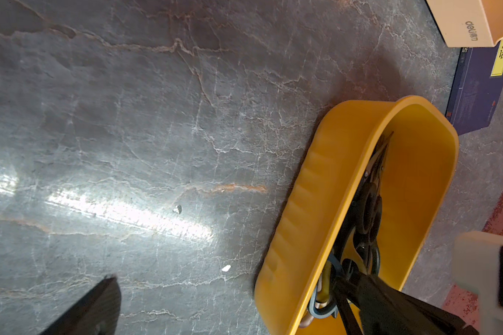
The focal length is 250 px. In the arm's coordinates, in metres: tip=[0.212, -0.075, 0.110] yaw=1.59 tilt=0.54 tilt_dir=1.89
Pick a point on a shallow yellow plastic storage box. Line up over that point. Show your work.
Shallow yellow plastic storage box: pixel (422, 155)
Where the gripper would land: (169, 183)
Error right in the image ≈ 0.262 m
Error up in the image ≈ -0.014 m (measured parallel to the ground, though from here the point appears above the landing spot)
Image right, in the arm's axes = (cos(yaw), sin(yaw)) = (cos(1.59), sin(1.59)) = (-0.019, 1.000)
Image up, in the arm's axes = (-sin(yaw), cos(yaw)) = (-1.000, -0.019)
Move = error right × image right + error up × image up = 0.262 × (-0.019, 1.000) + (-0.014) × (-1.000, -0.019) = (0.009, 0.262) m
Target = tip + move = (0.212, -0.075) + (0.009, 0.262) = (0.221, 0.187) m
Distance to move = √(0.009² + 0.262²) = 0.262 m
Lined up before the move (within 0.02 m)? 0.262 ≥ 0.02, so no
